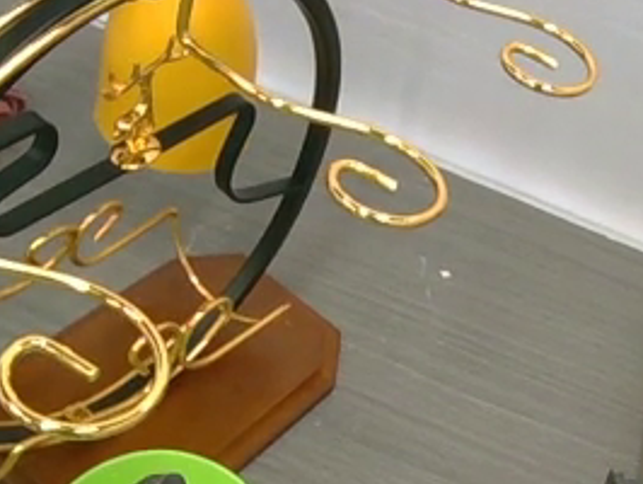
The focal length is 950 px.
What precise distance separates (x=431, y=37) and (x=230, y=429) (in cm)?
34.0

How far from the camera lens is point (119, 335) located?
1.891ft

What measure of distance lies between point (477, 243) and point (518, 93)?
11.7 cm

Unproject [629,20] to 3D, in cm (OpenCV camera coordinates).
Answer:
(20.9, -14.9, 65.2)

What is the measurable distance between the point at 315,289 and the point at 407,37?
21.3 cm

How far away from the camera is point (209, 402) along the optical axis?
0.554m

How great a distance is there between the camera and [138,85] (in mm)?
402

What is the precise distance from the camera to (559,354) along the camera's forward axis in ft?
2.093

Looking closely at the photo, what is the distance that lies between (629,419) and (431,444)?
142 mm

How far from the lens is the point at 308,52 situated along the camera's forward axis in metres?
0.776

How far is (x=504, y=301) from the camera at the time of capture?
66.3cm

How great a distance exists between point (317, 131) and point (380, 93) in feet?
0.867

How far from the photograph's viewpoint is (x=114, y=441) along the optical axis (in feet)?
1.725

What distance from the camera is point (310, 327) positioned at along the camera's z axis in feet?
1.986

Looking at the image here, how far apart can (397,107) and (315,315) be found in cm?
22.9

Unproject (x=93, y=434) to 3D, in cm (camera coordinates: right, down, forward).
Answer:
(-10.9, 9.2, 45.8)

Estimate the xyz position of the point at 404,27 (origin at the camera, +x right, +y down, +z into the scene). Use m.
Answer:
(0.063, -0.156, 0.728)

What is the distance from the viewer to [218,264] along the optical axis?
0.633 m
